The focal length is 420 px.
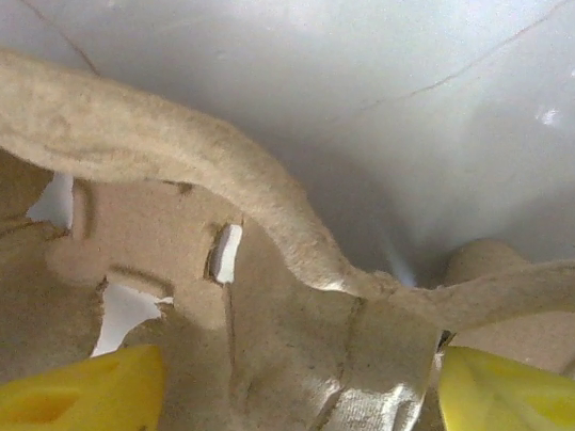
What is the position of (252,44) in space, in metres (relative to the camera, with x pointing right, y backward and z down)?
(-0.007, -0.090, -0.037)

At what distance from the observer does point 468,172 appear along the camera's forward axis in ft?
0.314

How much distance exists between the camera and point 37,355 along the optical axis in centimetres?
11.0

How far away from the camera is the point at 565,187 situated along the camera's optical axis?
0.307 feet

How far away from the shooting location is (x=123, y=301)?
0.130m

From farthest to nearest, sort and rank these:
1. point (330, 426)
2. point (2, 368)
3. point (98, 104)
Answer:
point (2, 368)
point (330, 426)
point (98, 104)

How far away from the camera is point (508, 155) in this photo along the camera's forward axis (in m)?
0.092

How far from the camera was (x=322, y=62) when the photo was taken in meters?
0.089

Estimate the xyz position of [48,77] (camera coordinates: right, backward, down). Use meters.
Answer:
(-0.031, -0.055, -0.018)

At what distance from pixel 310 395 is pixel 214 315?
0.050 meters

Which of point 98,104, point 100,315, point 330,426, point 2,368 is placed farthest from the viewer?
point 100,315

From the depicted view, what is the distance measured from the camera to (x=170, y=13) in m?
0.089

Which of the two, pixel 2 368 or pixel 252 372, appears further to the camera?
pixel 2 368

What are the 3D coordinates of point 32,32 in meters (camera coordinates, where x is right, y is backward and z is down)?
(-0.058, -0.096, -0.042)

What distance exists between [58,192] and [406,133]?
0.296ft

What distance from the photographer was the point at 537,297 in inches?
2.60

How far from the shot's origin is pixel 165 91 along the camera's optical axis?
0.098m

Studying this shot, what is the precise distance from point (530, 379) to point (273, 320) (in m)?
0.048

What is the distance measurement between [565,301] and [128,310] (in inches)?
4.59

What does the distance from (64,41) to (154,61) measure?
21mm

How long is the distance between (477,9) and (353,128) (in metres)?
0.033

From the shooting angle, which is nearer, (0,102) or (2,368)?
(0,102)

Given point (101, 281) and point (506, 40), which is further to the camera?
point (101, 281)
